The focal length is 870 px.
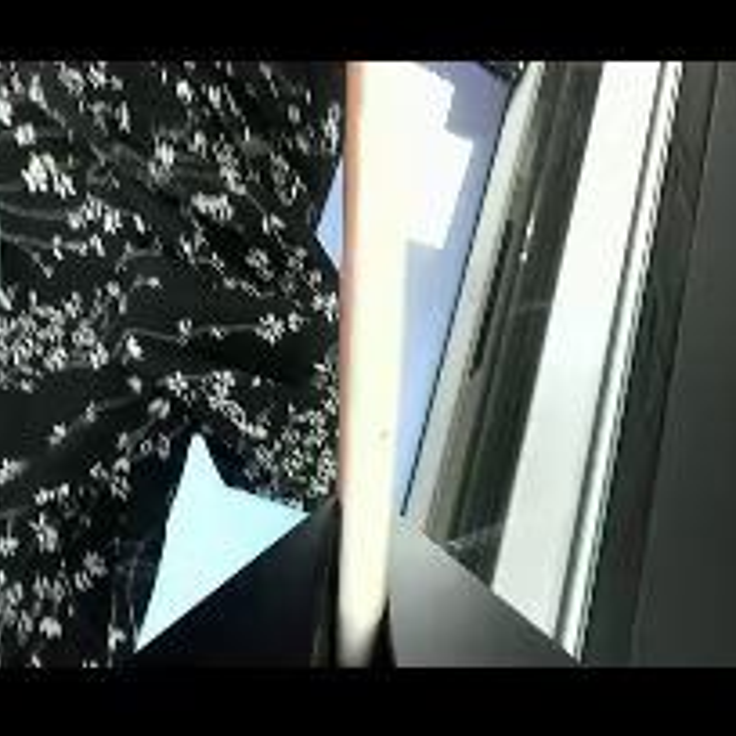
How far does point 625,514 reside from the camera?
35.5cm

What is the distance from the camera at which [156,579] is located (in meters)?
0.298

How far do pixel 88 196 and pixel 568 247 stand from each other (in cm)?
21.3

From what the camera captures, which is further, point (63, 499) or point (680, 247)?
point (680, 247)

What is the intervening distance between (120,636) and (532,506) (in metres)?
0.167

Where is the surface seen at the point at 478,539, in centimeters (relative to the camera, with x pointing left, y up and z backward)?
(-4.4, -6.9, -34.8)

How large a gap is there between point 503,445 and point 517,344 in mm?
47

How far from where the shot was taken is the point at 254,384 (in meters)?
0.309

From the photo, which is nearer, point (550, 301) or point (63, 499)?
point (63, 499)

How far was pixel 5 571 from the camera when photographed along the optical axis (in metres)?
0.276

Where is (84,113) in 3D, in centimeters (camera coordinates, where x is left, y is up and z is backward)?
(10.4, 9.3, -31.5)

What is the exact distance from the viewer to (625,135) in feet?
1.387

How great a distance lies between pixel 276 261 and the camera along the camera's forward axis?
1.056 ft

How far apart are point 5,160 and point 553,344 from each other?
0.233 meters

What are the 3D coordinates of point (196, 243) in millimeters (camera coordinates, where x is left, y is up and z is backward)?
(62, 45, -314)

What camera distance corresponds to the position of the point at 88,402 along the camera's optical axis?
11.39 inches

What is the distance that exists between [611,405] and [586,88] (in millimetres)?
161

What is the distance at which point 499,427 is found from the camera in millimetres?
368

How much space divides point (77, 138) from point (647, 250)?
25.4 cm

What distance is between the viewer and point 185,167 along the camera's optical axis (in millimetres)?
319
